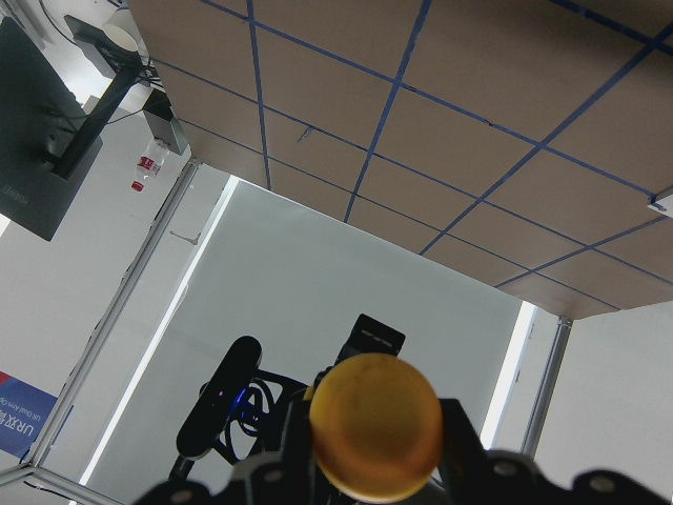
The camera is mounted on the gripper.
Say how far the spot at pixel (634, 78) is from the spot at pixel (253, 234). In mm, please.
2125 millimeters
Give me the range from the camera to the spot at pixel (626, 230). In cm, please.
87.7 centimeters
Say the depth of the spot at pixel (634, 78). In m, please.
0.563 meters
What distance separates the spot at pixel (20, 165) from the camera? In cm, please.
104.7 centimeters
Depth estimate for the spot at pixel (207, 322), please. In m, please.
2.459 meters
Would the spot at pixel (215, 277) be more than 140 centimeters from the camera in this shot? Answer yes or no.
Yes
